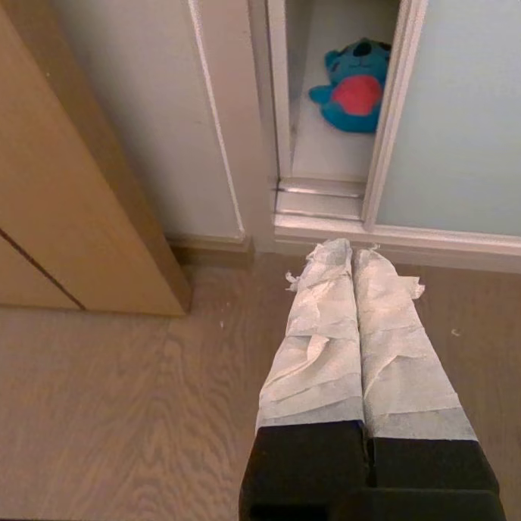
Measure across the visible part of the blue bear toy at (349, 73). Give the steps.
True size: about 14.5 cm
Edge pixels: (339, 129), (355, 42)
Apparent size = sqrt((355 - 339)^2 + (129 - 42)^2) = 88 px
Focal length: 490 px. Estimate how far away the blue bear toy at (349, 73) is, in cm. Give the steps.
Depth = focal length * true size / apparent size = 490 * 14.5 / 88 = 80.7 cm
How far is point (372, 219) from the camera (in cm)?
70.1
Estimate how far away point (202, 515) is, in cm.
62.9
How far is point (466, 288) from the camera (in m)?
0.763
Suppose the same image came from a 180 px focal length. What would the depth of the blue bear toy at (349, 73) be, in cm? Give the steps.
Depth = focal length * true size / apparent size = 180 * 14.5 / 88 = 29.7 cm
